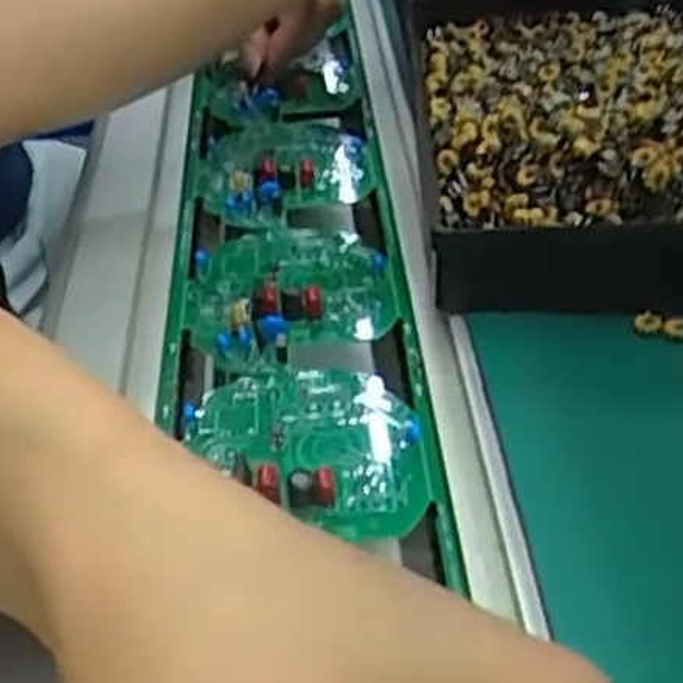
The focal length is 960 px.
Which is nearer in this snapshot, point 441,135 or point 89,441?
point 89,441

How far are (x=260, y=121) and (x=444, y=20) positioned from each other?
10.6 cm

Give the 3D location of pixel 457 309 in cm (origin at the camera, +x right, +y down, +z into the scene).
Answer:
(4.2, -1.1, 35.0)

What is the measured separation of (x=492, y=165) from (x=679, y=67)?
11.2 cm

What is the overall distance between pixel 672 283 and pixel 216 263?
0.608 ft

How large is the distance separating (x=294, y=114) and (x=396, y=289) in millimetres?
171

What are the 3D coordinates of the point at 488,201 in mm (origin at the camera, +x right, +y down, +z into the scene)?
(55, -52, 362)

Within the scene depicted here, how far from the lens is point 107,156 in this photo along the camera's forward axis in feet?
1.449

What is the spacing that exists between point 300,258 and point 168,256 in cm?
5.7

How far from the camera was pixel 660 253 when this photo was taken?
13.16 inches

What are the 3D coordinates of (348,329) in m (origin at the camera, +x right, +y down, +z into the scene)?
(0.003, -0.004, 0.372)

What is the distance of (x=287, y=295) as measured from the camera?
0.371 meters

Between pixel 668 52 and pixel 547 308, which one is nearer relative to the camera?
pixel 547 308

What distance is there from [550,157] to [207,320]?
0.145 m

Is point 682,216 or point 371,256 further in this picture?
point 371,256

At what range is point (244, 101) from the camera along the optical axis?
0.522 m

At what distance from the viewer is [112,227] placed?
422 mm

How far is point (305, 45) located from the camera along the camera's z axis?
551 mm

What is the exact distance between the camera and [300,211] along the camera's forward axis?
0.448 metres

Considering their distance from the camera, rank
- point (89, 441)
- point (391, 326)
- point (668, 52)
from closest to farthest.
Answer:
point (89, 441) → point (391, 326) → point (668, 52)

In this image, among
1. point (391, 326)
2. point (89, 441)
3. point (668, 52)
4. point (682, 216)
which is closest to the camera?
point (89, 441)

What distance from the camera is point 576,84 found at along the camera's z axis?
418 mm

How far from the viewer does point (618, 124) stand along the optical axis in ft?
1.147
